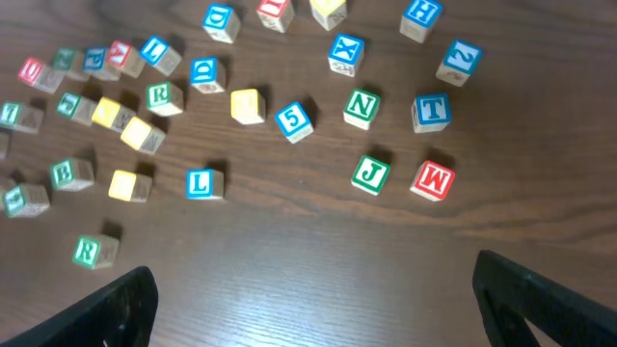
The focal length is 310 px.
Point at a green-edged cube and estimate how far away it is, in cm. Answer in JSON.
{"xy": [371, 173], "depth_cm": 31.1}
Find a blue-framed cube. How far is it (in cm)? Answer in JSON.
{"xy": [294, 124], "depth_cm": 33.2}
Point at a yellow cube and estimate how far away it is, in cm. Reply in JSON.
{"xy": [247, 100], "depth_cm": 34.5}
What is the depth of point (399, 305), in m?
0.318
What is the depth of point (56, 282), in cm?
38.7
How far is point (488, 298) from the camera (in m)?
0.089
